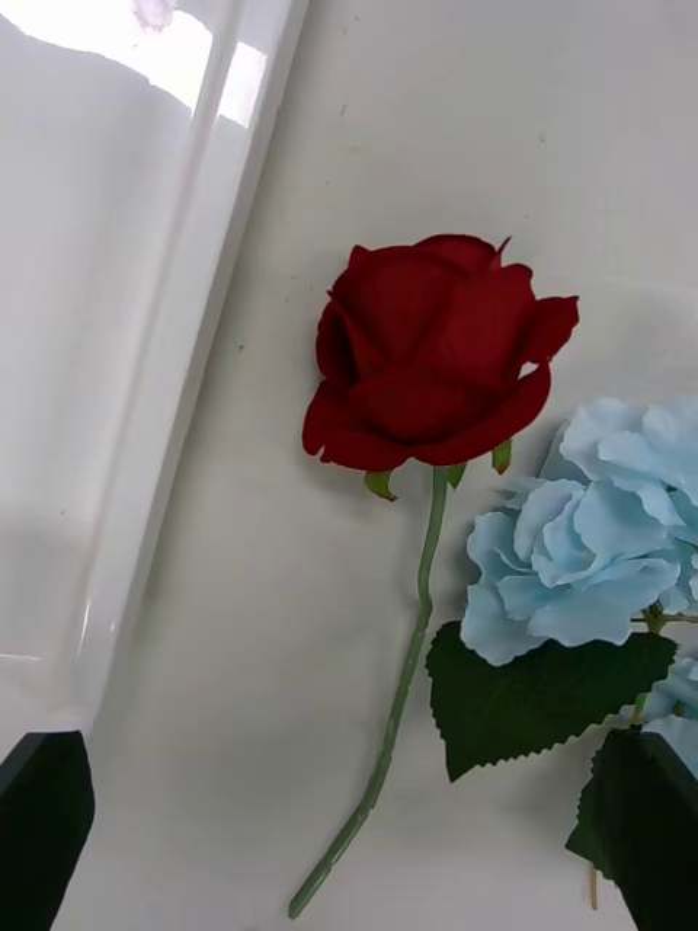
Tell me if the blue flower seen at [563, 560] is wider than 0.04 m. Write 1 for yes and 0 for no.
1
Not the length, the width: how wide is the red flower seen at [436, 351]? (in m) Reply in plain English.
About 0.08 m, judging by the image.
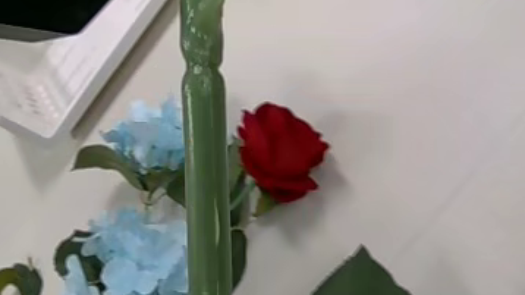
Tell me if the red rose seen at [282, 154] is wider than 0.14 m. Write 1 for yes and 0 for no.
0
